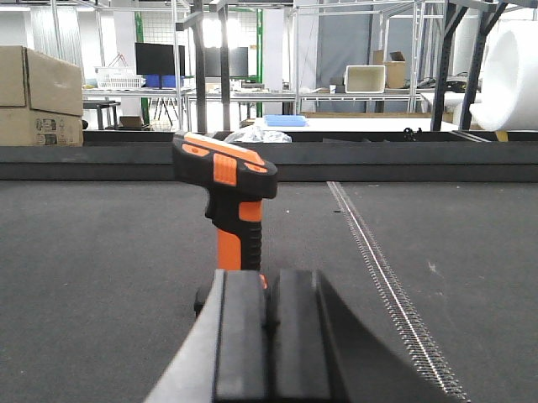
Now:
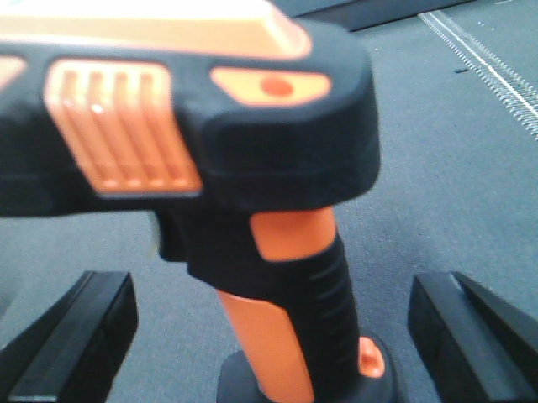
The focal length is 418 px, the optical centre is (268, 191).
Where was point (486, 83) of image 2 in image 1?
[346, 218]
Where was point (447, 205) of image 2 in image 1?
[310, 259]
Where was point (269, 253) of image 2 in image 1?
[241, 216]
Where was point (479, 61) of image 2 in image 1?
[347, 209]
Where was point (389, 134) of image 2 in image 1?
[292, 231]
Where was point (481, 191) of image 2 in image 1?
[326, 256]
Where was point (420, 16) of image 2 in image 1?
[327, 182]
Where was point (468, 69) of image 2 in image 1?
[340, 211]
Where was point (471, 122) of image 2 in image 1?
[333, 232]
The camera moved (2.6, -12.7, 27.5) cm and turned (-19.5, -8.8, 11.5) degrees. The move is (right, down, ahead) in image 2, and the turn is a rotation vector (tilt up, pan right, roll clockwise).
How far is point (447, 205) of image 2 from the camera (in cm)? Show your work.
Match in image 1: (310, 259)
Lens distortion: small
Without the rotation = (310, 259) rotated by (19.5, 8.8, -11.5) degrees = (376, 99)
Shift in y = 99 - 205 = -106 px
Pixels from centre = 99 - 191 = -92 px
Depth = (focal length * move down - pixels from centre * move ahead) / shift = (418 * (-12.7) - (-92) * 27.5) / (-106) = (-5308.6 - (-2530)) / (-106) = -2778.6 / (-106) = 26.2 cm
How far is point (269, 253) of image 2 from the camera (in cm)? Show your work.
Match in image 1: (241, 216)
Lens distortion: small
Without the rotation = (241, 216) rotated by (19.5, 8.8, -11.5) degrees = (297, 70)
Shift in y = 70 - 253 = -183 px
Pixels from centre = 70 - 191 = -121 px
Depth = (focal length * move down - pixels from centre * move ahead) / shift = (418 * (-12.7) - (-121) * 27.5) / (-183) = (-5308.6 - (-3327.5)) / (-183) = -1981.1 / (-183) = 10.8 cm
